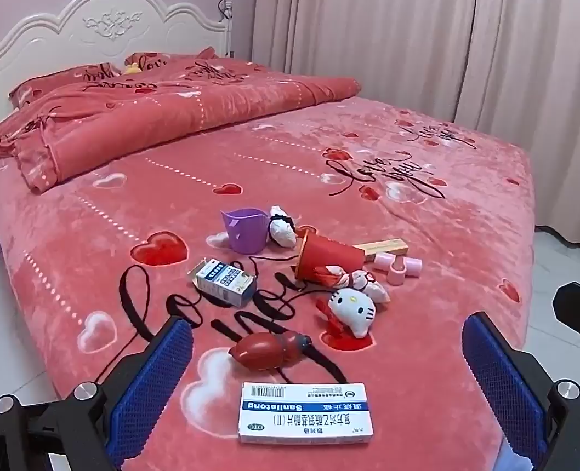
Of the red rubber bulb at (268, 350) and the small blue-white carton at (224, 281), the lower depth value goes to the red rubber bulb.
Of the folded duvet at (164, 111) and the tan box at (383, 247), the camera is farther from the folded duvet.
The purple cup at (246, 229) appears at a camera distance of 46.5cm.
